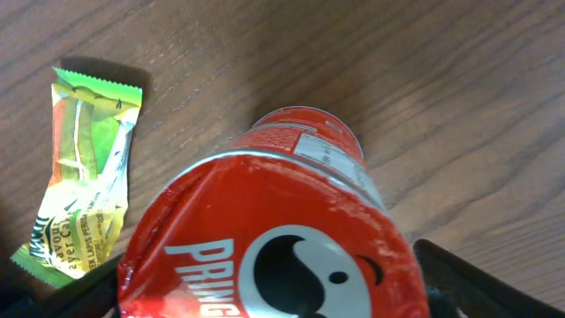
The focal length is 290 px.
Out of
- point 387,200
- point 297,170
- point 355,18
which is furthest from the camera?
point 387,200

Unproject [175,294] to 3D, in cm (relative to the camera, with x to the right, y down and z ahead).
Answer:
(-2.5, 3.2, 6.8)

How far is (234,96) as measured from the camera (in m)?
0.154

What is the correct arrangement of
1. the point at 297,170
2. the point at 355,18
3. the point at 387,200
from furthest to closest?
the point at 387,200 → the point at 355,18 → the point at 297,170

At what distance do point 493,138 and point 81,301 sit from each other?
0.171m

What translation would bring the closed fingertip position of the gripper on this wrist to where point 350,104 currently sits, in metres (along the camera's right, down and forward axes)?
(0.036, -0.062, 0.050)

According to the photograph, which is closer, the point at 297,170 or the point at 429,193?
the point at 297,170

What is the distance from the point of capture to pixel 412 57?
13.5 centimetres

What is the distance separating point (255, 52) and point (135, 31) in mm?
67

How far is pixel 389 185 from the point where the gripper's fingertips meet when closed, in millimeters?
85

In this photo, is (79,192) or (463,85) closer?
(463,85)

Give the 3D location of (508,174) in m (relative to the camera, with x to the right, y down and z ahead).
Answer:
(0.115, 0.008, 0.142)

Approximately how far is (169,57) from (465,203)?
0.576ft

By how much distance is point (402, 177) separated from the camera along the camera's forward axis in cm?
15.1

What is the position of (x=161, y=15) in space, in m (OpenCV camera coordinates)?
(-0.061, -0.074, 0.148)

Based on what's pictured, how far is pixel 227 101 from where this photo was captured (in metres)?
0.155

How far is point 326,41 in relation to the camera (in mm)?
139

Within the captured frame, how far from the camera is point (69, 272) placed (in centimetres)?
16.0

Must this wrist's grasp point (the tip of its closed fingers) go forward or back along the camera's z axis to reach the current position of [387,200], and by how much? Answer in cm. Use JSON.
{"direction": "forward", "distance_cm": 6.1}

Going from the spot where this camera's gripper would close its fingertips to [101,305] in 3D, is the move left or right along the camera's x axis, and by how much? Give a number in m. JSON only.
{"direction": "left", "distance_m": 0.042}

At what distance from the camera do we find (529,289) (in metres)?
0.156

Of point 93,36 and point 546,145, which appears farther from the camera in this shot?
point 93,36

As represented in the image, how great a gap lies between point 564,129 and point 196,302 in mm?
173

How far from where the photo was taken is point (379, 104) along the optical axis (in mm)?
143

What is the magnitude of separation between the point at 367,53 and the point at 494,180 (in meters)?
0.091

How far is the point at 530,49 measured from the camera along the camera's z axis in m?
0.127
